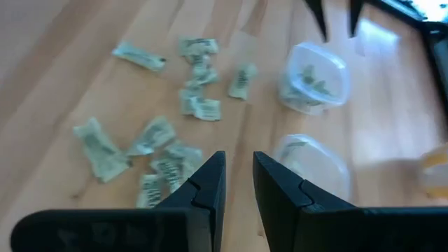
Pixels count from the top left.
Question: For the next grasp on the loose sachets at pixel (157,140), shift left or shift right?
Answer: Left.

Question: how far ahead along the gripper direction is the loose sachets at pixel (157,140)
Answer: 4.7 in.

